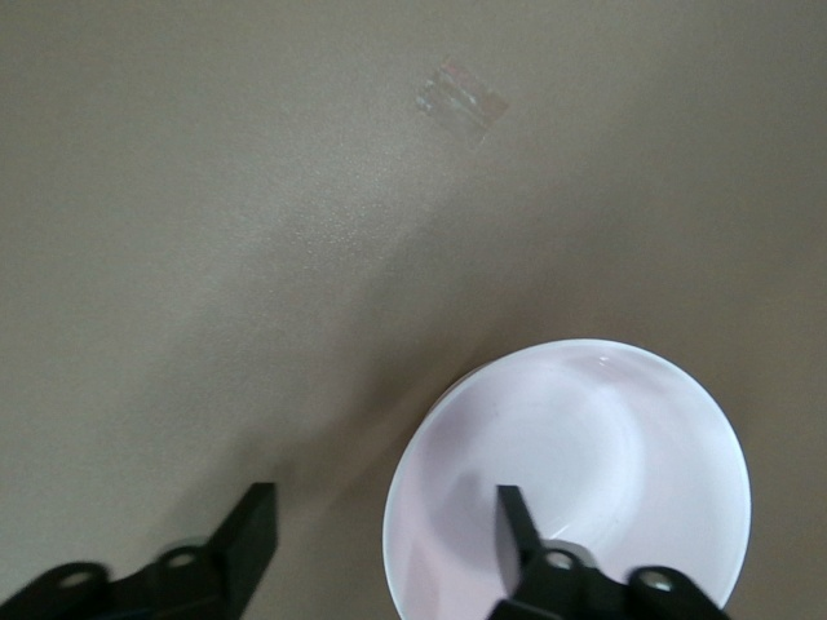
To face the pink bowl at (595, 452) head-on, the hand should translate 3 in right and 0 in up.
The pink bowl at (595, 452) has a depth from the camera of 8 in.
